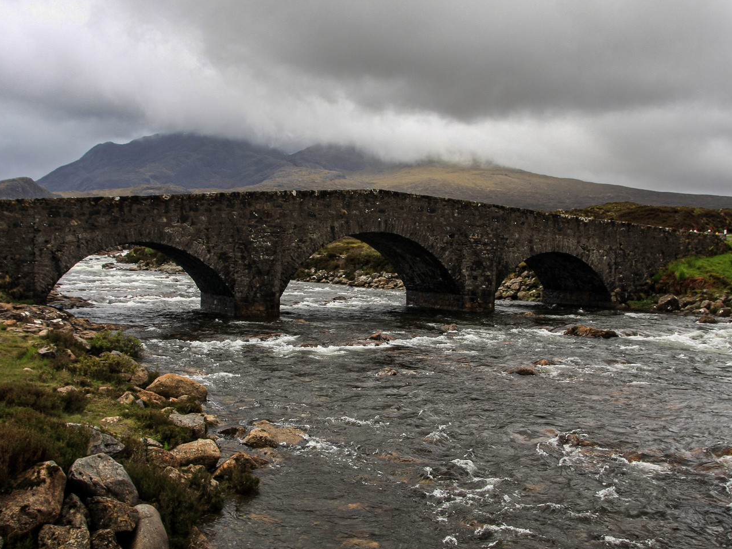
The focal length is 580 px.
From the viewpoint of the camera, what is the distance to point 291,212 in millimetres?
25737

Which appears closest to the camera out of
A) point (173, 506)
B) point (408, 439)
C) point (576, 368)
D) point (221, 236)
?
point (173, 506)

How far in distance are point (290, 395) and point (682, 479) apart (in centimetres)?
744

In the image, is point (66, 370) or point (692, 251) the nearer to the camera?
point (66, 370)

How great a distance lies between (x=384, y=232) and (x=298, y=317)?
5.97m

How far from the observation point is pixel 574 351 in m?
19.6

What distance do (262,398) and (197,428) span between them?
10.4 feet

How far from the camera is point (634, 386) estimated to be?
14.8 meters

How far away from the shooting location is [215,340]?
19.6 meters

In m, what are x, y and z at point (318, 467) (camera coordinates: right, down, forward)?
(-0.71, 2.89, 8.69)

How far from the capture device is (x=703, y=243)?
133ft

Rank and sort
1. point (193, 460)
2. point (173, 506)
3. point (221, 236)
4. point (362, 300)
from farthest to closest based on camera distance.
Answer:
point (362, 300), point (221, 236), point (193, 460), point (173, 506)

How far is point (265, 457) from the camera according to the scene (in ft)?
28.9

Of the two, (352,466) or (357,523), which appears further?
(352,466)

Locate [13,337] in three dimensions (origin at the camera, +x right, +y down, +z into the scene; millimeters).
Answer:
(-7972, 1422, 12753)

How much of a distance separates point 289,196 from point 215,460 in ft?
61.7

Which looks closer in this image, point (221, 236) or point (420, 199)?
point (221, 236)

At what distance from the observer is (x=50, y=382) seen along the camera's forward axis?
31.1ft

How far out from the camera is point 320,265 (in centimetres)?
5652

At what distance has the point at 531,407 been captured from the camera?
12.5 m

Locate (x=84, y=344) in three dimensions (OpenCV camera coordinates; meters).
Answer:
(-6.87, 1.71, 13.80)

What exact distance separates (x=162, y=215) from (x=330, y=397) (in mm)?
13838

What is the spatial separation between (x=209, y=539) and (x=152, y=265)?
206 ft
